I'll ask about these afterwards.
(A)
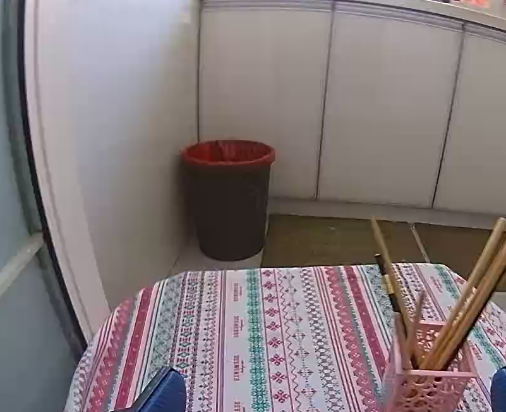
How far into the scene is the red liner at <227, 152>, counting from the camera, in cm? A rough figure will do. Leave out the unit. 120
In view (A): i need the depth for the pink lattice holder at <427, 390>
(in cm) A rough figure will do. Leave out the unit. 30
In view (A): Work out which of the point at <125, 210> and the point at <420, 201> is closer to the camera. point at <125, 210>
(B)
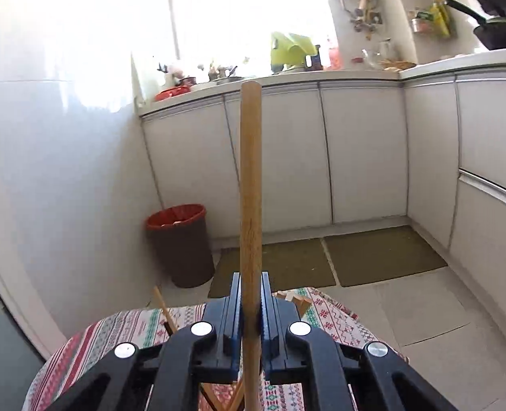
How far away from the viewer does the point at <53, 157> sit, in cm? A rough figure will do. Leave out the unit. 50
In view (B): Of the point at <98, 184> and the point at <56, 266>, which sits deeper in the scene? point at <98, 184>
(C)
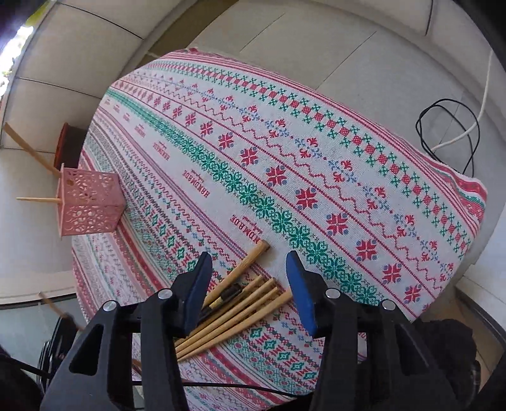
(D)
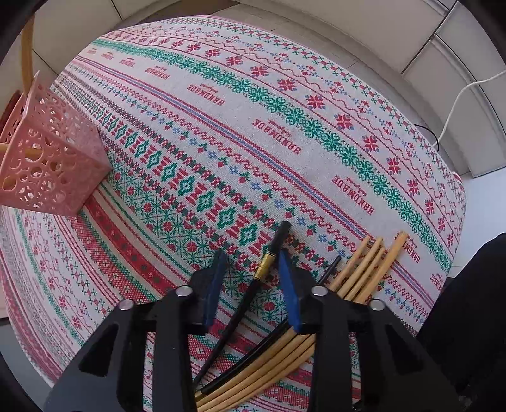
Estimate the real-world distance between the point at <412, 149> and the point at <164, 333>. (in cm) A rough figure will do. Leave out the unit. 22
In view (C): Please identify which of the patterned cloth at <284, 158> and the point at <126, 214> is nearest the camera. patterned cloth at <284, 158>
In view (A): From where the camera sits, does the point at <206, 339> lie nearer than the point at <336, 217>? yes
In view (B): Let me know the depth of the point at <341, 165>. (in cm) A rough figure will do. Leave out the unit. 103
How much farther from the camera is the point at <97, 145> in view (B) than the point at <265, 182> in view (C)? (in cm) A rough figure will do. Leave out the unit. 56
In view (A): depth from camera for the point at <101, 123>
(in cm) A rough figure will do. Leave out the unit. 64
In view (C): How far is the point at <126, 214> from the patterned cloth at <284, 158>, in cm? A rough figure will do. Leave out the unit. 23
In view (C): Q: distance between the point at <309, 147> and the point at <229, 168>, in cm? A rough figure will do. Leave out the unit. 7
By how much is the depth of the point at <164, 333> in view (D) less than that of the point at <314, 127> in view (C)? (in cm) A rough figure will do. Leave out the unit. 8
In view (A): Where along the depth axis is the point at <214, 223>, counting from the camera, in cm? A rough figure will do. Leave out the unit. 108
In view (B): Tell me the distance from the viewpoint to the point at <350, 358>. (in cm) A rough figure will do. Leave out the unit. 7
